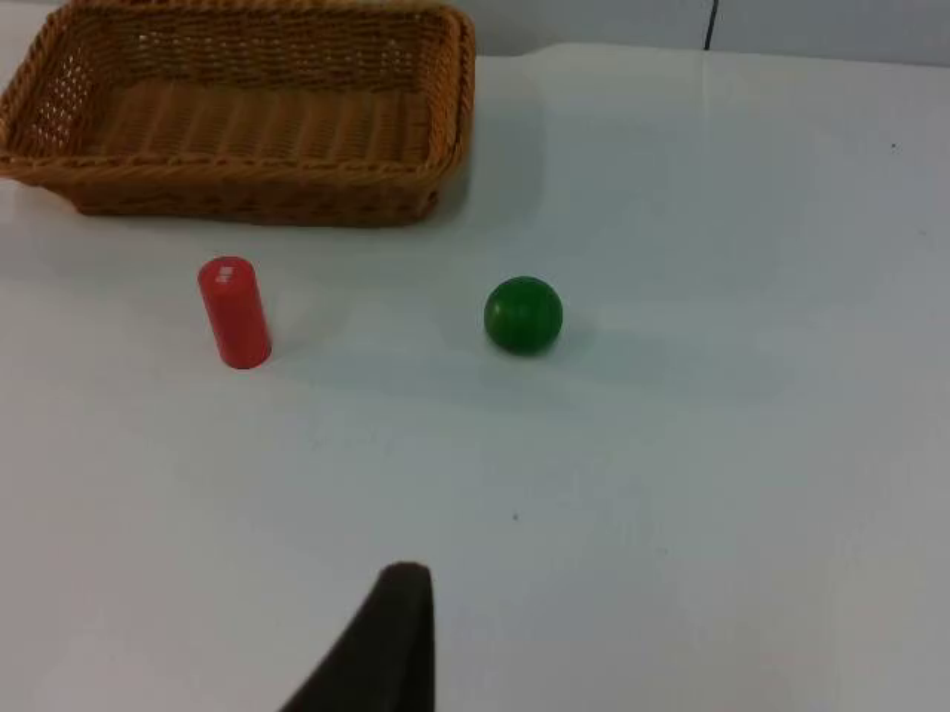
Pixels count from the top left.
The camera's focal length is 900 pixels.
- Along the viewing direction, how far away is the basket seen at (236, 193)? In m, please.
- Approximately 0.561 meters.
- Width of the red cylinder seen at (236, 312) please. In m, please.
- Approximately 0.028 meters.
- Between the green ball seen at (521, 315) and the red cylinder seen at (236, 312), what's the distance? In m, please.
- Approximately 0.152 meters.
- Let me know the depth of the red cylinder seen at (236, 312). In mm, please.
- Approximately 477 millimeters.
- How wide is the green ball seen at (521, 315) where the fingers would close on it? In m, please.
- Approximately 0.044 meters.
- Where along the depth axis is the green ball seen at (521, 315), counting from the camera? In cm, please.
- Approximately 49.2 centimeters.
